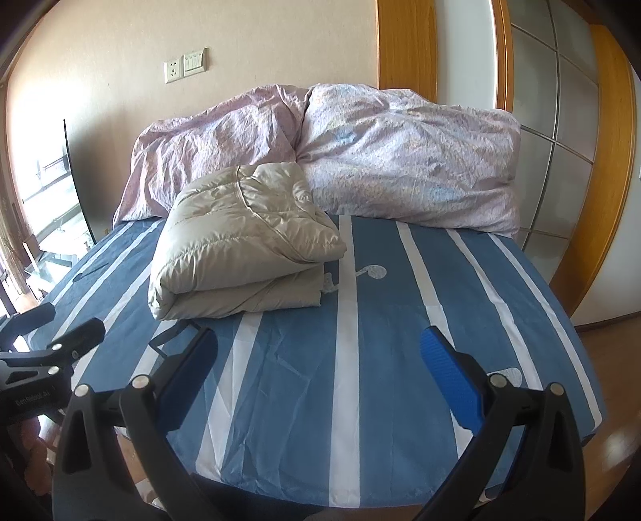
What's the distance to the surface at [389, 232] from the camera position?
20.2 inches
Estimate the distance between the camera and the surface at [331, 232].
12.9 inches
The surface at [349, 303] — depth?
13.7 inches
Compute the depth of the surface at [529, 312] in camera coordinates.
12.0 inches
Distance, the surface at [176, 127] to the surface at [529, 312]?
37.2 inches
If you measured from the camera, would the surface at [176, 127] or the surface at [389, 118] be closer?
the surface at [389, 118]
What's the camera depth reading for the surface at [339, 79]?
20.7 inches
